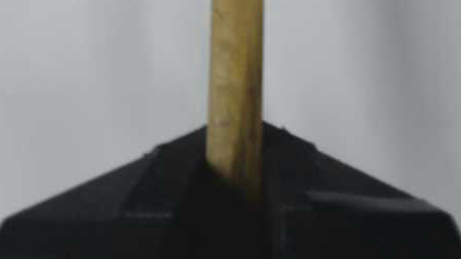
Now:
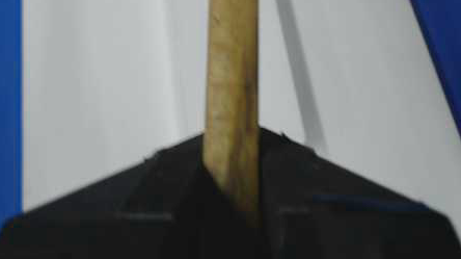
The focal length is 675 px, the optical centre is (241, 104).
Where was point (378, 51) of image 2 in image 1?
out of view
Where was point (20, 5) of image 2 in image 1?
out of view
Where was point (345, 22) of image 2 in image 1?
out of view
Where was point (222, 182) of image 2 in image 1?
moved
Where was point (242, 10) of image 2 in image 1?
moved
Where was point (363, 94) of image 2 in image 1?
out of view
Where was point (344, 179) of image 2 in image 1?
on the gripper
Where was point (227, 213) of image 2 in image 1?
moved
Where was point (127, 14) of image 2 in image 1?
out of view
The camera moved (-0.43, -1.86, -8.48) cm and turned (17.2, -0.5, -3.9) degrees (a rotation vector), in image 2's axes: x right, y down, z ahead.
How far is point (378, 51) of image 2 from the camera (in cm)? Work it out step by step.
In image 1: out of view, so can't triangulate
Estimated depth ≈ 37.5 cm
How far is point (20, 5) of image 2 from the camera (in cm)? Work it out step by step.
In image 1: out of view, so can't triangulate
Estimated depth ≈ 38.0 cm
